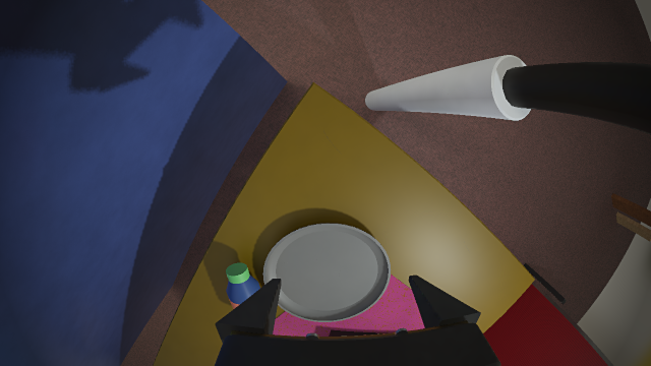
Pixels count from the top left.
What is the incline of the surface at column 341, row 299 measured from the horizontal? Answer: 0°
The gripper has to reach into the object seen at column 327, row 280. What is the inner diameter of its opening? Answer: 16.7 cm
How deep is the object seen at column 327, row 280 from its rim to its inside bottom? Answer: 1.1 cm
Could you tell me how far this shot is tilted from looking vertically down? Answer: 17°
